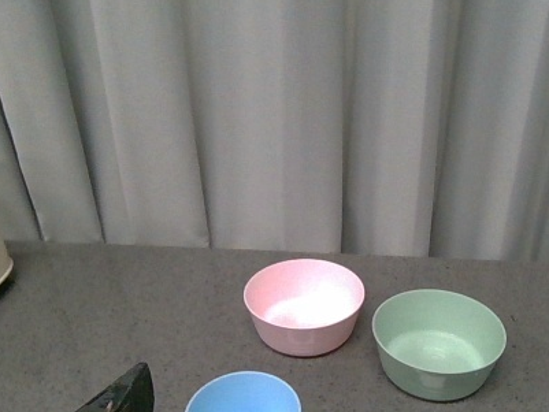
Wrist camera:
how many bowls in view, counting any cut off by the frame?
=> Three bowls
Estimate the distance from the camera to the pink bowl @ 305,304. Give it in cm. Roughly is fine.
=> Approx. 59 centimeters.
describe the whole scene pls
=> Three plain bowls in pink, green and blue sit on a grey speckled surface, with the blue one cut off by the bottom edge. A pale grey curtain hangs behind them. A dark gripper tip shows at the bottom left, and part of a pale object is at the left edge.
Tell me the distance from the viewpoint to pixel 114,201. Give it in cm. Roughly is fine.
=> Approx. 72 centimeters.
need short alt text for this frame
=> Pastel bowls on a grey surface in front of a grey curtain.
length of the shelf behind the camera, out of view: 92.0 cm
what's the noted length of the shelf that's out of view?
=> The shelf's length is noted as 92.0 cm.
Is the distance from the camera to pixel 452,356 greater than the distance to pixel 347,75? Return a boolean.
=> False
